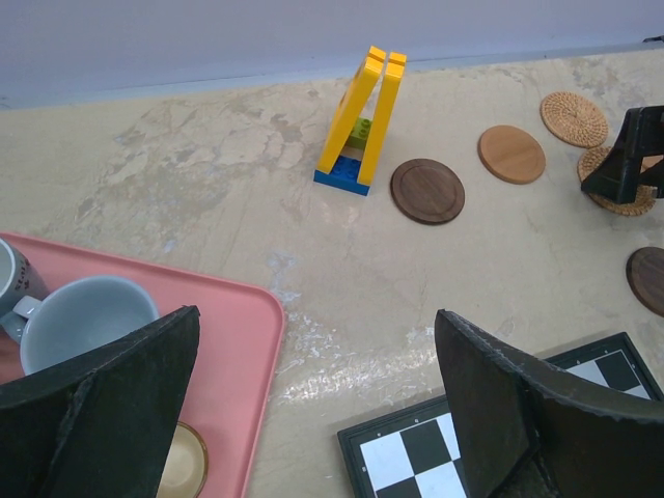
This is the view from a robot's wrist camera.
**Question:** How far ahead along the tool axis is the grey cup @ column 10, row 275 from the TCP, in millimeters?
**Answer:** Around 100 millimeters forward.

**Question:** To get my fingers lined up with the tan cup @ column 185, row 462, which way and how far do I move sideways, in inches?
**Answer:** Something like 3.9 inches to the left.

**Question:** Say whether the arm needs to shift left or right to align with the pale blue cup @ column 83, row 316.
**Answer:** Left, that's it.

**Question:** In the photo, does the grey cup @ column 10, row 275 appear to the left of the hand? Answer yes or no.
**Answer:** Yes

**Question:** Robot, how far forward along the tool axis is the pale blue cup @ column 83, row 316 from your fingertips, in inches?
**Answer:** Around 3.4 inches forward.

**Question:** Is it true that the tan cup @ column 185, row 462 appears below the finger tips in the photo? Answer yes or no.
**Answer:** Yes.

